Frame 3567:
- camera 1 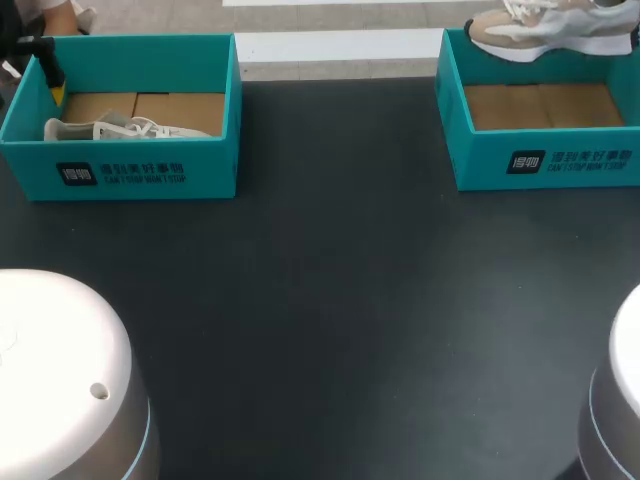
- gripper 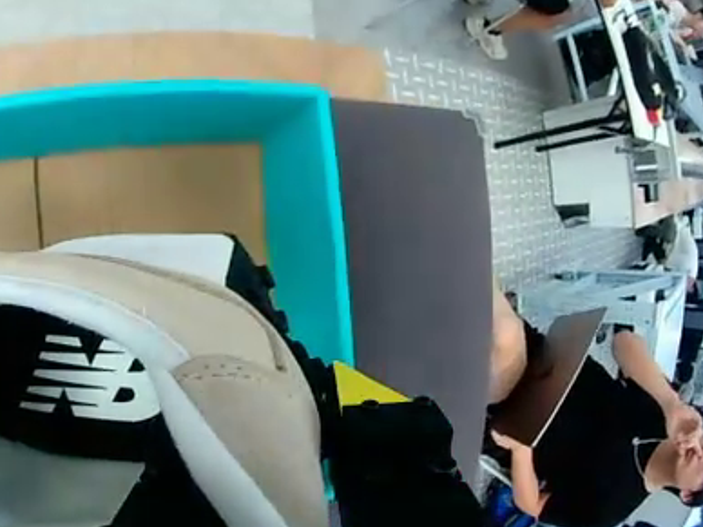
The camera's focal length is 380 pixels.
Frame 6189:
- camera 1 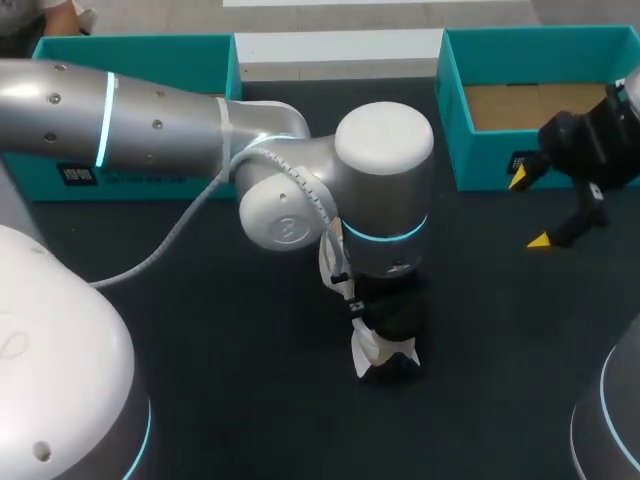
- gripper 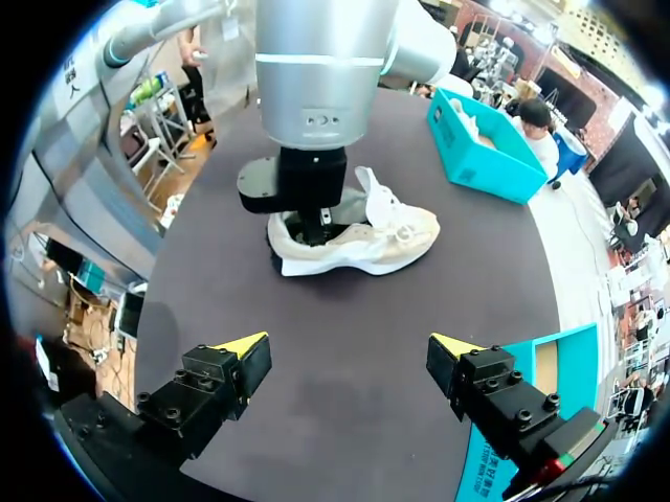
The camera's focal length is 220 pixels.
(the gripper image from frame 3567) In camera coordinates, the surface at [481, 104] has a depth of 1.577 m.
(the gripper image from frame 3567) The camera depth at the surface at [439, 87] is 1.442 m.
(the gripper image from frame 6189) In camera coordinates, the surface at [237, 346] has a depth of 0.090 m.
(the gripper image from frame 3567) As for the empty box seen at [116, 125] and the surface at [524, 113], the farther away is the surface at [524, 113].
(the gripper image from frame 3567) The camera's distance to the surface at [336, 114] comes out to 0.381 m.
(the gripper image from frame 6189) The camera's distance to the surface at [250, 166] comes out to 0.218 m.
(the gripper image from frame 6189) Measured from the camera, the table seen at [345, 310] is 0.342 m away.
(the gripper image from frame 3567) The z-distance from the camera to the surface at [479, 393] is 0.532 m.
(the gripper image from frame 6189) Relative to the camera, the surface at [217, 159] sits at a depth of 0.462 m.
